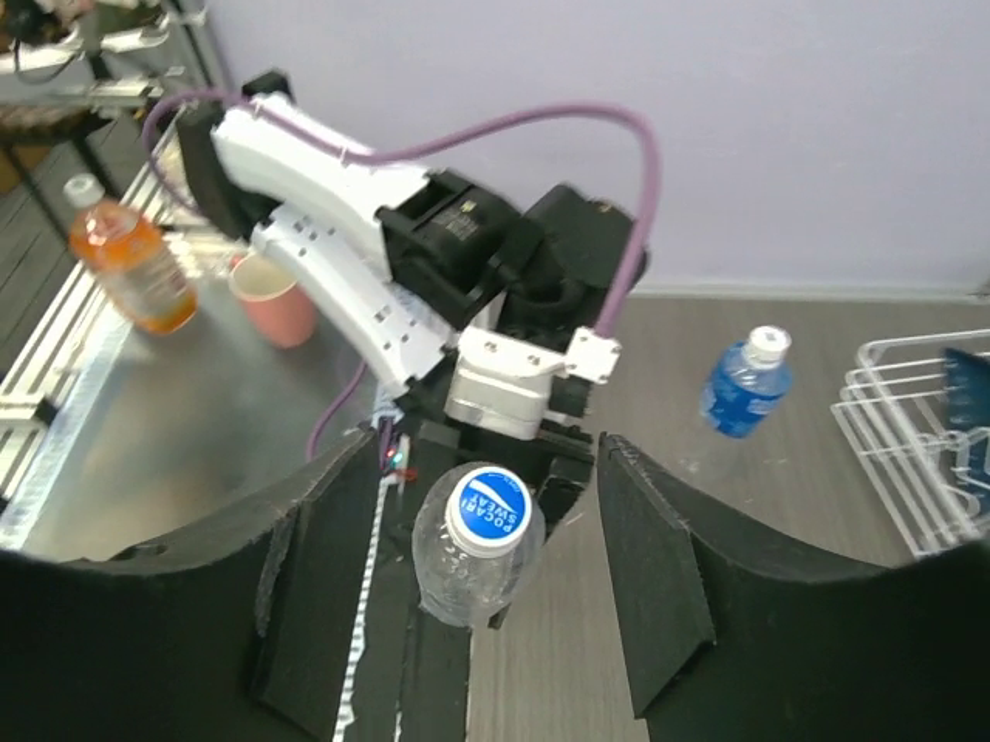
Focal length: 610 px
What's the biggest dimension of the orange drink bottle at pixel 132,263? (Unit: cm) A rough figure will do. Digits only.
20
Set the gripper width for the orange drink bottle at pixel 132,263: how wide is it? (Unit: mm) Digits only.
87
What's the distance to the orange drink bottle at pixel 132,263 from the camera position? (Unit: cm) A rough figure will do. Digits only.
68
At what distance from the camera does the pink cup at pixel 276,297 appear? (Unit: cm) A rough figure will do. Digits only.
67
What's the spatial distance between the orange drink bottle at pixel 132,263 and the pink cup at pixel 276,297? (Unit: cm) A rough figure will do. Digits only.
17
